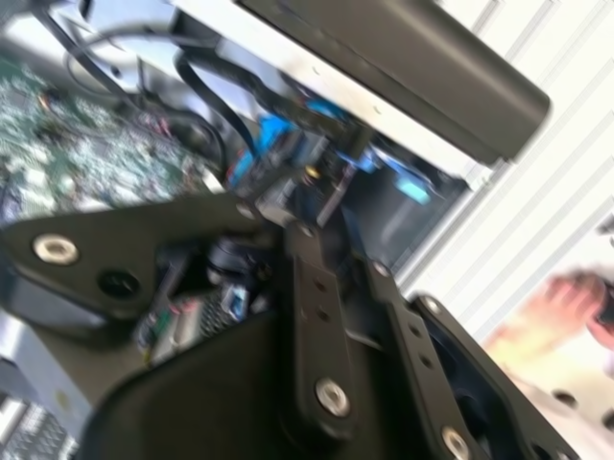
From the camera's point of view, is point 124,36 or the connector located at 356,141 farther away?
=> Point 124,36 is further away.
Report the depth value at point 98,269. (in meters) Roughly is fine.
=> The depth is 0.07 metres.
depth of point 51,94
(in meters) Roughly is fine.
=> Maybe 0.26 metres.
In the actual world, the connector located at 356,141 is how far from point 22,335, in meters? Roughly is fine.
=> I get 0.11 metres.
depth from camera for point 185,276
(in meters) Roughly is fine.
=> 0.11 metres or so.
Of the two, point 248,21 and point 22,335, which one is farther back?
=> Point 248,21, I'd say.
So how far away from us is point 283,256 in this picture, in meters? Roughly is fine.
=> Somewhere near 0.11 metres.
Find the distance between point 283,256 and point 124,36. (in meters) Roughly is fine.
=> I'd say 0.15 metres.
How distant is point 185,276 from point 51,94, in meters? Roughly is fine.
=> roughly 0.23 metres
